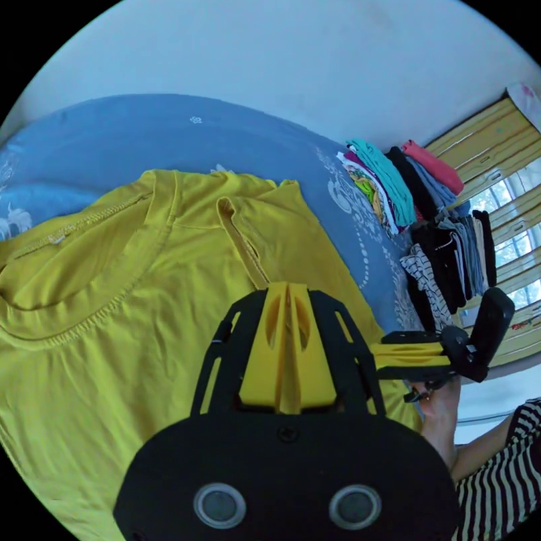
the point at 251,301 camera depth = 105 mm
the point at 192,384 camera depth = 154 mm
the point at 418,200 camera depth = 772 mm
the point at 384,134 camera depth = 797 mm
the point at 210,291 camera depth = 205 mm
